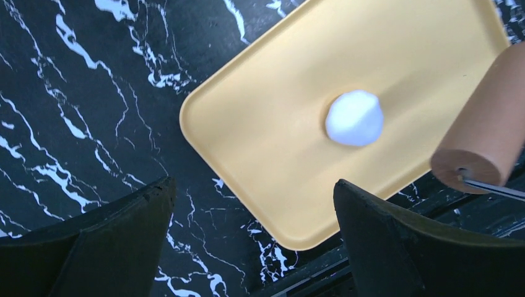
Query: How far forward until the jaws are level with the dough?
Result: 108 millimetres.
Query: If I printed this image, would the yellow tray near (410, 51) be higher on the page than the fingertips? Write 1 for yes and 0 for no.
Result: 1.
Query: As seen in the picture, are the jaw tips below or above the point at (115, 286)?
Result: Above.
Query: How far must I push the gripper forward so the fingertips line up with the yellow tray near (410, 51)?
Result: 164 millimetres.
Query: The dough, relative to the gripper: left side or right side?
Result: Right.
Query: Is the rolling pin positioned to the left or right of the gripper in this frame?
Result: Right.
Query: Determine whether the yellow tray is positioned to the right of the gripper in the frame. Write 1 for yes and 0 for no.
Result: 1
